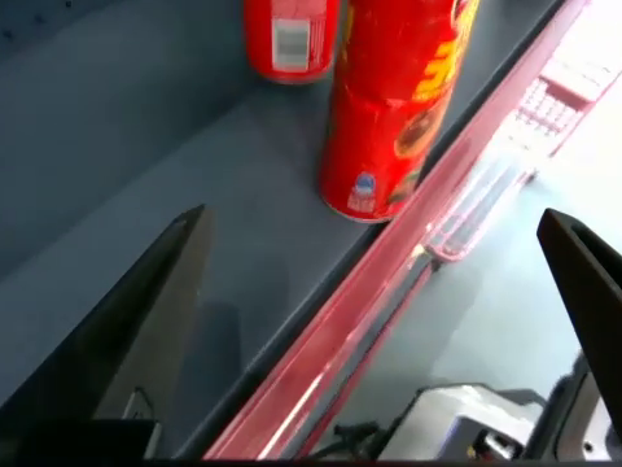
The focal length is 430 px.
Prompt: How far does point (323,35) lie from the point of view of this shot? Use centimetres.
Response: 28.5 cm

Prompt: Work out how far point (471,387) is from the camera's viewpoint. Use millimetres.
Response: 972 mm

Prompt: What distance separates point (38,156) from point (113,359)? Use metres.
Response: 0.265 m

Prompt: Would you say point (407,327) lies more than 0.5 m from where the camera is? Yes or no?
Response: yes

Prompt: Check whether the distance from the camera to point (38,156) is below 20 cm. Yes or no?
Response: no

